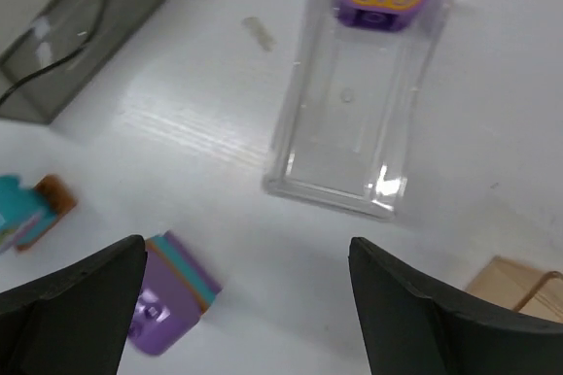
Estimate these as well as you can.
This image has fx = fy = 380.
1. Is the purple lego near (369,3) more than 4 inches from the gripper's fingertips in a straight line?
yep
2. Should the gripper translate right or left in the image frame to increase separation from the purple studded plastic brick near (166,314)?
right
3. Relative to the photo, should the purple studded plastic brick near (166,314) be pushed down or up so it arrives at the purple lego near (369,3)?
up
